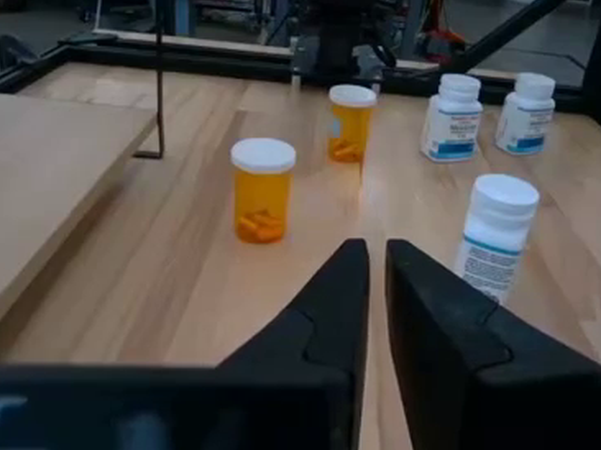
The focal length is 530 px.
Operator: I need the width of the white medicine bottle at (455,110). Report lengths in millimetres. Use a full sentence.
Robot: The real-world width of the white medicine bottle at (455,110) is close to 51 mm.
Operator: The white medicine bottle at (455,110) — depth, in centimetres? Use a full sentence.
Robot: The white medicine bottle at (455,110) lies at roughly 52.7 cm from the camera.
